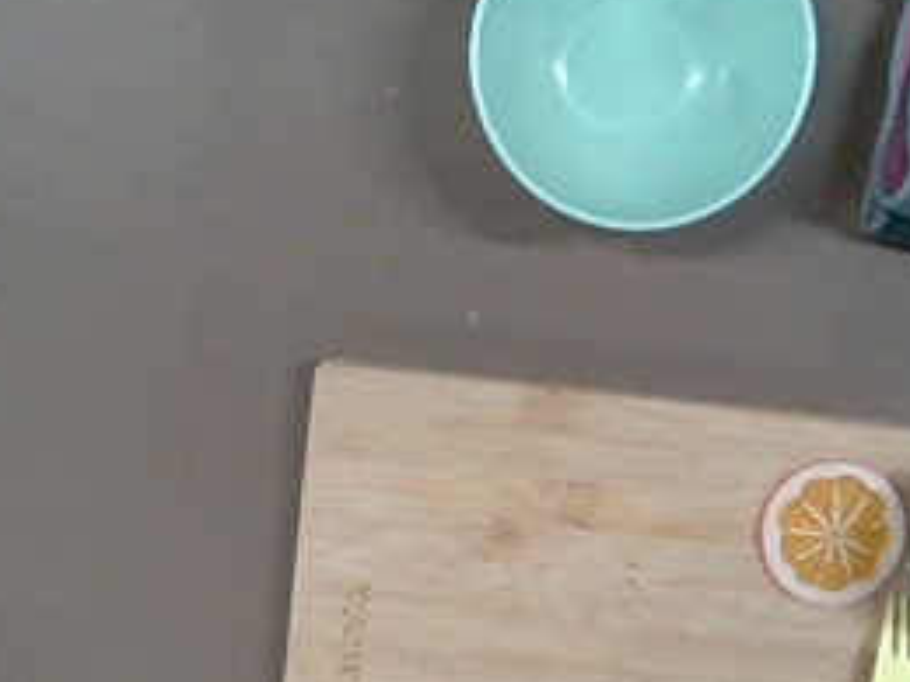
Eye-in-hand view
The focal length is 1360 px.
**How wide must the gripper open to fit around the orange slice? Round it.**
The orange slice: about 6 centimetres.

**distance camera the orange slice
Round it.**
Looks like 53 centimetres.

**distance from the orange slice seen at (831, 529) to the green bowl seen at (645, 47)? Round it.**
I'd say 20 centimetres.

